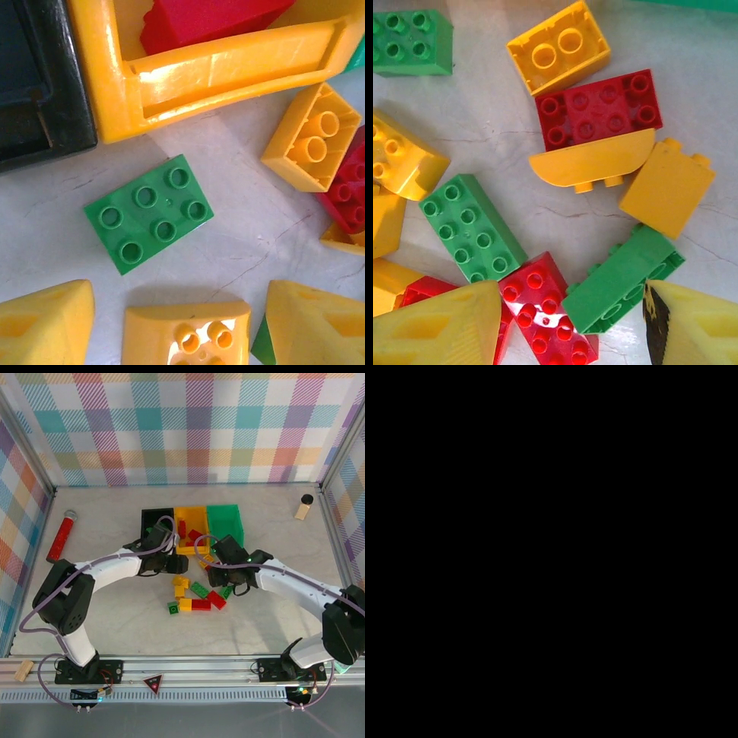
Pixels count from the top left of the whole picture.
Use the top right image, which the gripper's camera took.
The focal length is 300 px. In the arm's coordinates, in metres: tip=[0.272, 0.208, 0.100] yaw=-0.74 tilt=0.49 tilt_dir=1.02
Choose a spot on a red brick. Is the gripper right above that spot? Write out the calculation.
Red brick: pixel (548, 305)
Going straight down, the gripper lands at: (584, 244)
Gap right in the picture ≈ -0.020 m
Gap up in the picture ≈ -0.030 m
Picture right, in the arm's axes = (cos(yaw), sin(yaw)) = (cos(-0.74), sin(-0.74)) = (0.738, -0.674)
Picture up, in the arm's axes = (-sin(yaw), cos(yaw)) = (0.674, 0.738)
Move = gap right × picture right + gap up × picture up = -0.020 × (0.738, -0.674) + (-0.030) × (0.674, 0.738) = (-0.035, -0.009) m
Target = tip + move = (0.272, 0.208) + (-0.035, -0.009) = (0.237, 0.199) m
Length of the move = √((-0.035)² + (-0.009)²) = 0.036 m
Lined up (within 0.02 m)? 0.036 ≥ 0.02, so no
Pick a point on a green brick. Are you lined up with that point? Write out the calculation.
Green brick: pixel (623, 277)
Going straight down, the gripper lands at: (584, 244)
Gap right in the picture ≈ 0.021 m
Gap up in the picture ≈ -0.009 m
Picture right, in the arm's axes = (cos(yaw), sin(yaw)) = (cos(-0.74), sin(-0.74)) = (0.738, -0.674)
Picture up, in the arm's axes = (-sin(yaw), cos(yaw)) = (0.674, 0.738)
Move = gap right × picture right + gap up × picture up = 0.021 × (0.738, -0.674) + (-0.009) × (0.674, 0.738) = (0.009, -0.021) m
Target = tip + move = (0.272, 0.208) + (0.009, -0.021) = (0.281, 0.187) m
Length of the move = √(0.009² + (-0.021)²) = 0.023 m
Lined up (within 0.02 m)? 0.023 ≥ 0.02, so no
